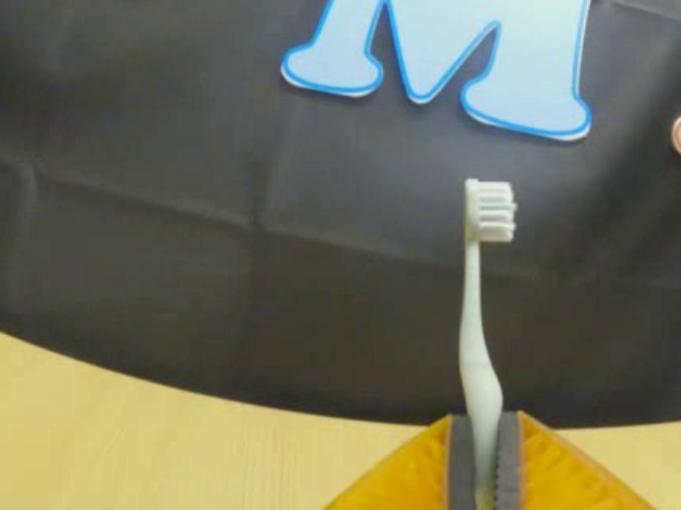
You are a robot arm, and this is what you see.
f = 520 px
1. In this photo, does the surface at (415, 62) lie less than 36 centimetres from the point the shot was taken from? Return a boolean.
False
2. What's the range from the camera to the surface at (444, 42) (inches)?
It's about 23.0 inches away.
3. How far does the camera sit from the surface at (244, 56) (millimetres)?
591 millimetres.
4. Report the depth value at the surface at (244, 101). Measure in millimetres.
The camera is 600 millimetres from the surface at (244, 101).
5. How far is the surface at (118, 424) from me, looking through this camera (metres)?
Roughly 0.461 metres.
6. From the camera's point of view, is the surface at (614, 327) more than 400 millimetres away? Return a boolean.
True
